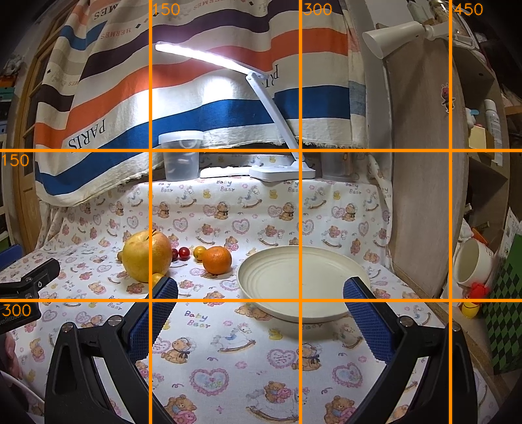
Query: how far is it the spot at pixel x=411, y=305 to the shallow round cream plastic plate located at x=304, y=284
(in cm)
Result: 18.4cm
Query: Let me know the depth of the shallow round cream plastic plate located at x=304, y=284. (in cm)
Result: 28.5cm
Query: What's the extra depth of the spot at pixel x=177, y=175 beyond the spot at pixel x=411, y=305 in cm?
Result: 17.3cm
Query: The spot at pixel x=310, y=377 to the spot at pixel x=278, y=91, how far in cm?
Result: 46.4cm
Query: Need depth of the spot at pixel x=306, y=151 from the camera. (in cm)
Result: 42.7cm
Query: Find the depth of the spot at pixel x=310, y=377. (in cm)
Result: 13.9cm
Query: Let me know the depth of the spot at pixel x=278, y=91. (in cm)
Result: 35.2cm
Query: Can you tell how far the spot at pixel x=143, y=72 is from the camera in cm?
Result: 29.8cm
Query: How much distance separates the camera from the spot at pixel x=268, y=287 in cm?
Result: 28.1cm
